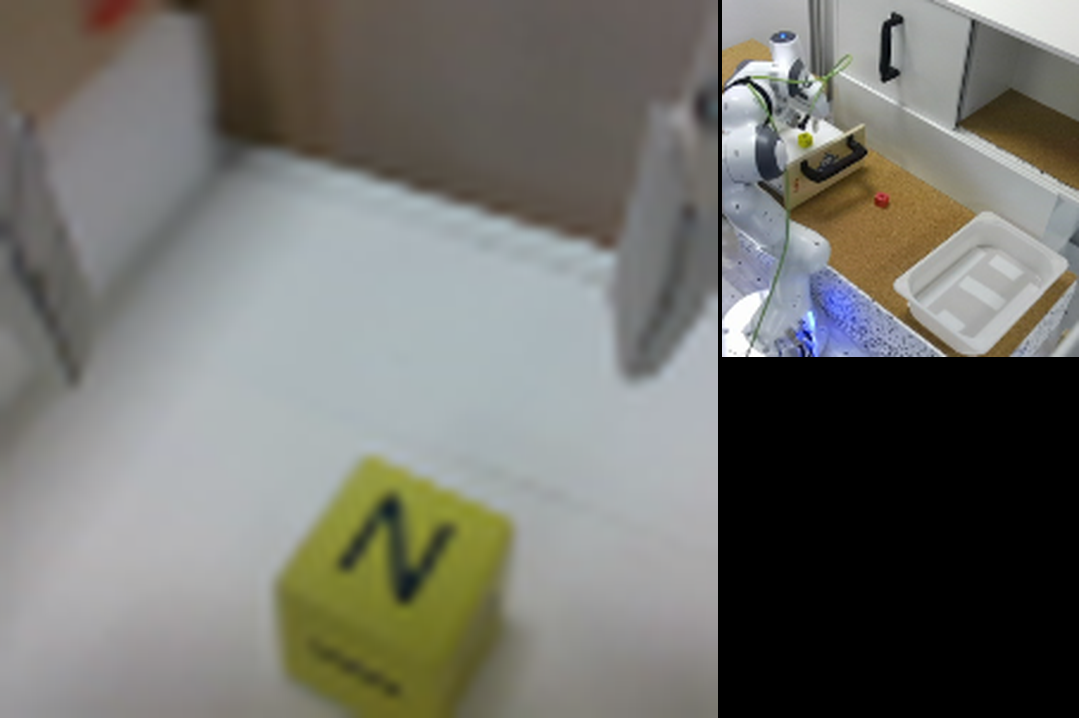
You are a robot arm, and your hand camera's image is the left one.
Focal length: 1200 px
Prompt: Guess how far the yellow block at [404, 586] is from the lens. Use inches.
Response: 8.7

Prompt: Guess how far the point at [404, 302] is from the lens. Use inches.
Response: 12.5

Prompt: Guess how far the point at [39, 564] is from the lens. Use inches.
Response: 10.4

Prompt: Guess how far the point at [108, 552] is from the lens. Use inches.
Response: 10.4

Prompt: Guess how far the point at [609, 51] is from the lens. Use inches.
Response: 14.9

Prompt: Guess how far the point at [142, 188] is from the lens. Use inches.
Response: 12.4

